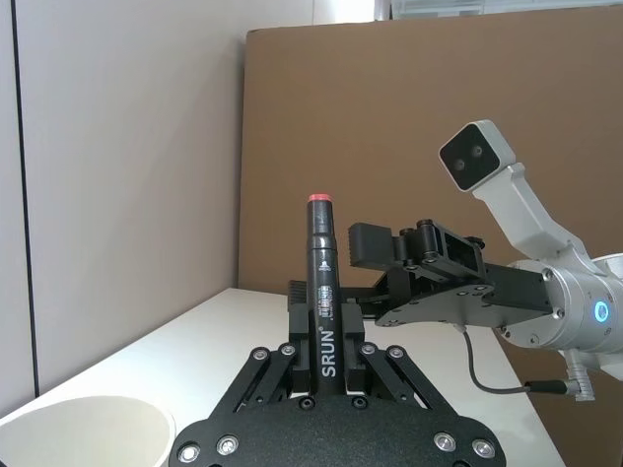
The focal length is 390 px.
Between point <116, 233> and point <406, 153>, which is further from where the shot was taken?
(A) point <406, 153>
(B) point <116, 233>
A
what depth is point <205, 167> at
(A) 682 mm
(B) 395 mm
A
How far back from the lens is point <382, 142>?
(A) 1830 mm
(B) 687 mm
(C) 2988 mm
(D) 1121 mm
B
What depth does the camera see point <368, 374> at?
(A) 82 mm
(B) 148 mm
B
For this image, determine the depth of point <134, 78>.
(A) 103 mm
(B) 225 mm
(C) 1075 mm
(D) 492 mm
D
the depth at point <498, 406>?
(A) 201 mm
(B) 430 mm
B
